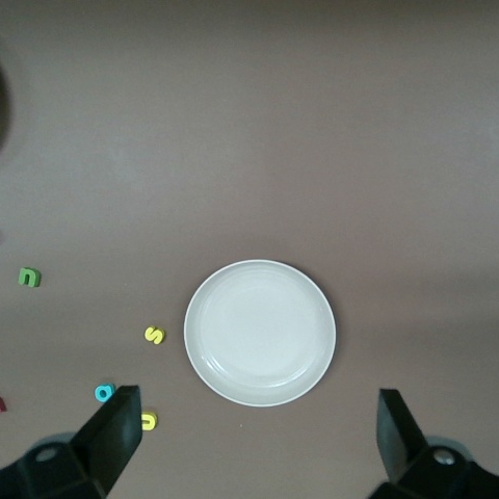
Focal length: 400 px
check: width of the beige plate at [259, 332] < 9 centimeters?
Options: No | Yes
No
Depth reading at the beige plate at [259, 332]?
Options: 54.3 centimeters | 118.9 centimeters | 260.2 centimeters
54.3 centimeters
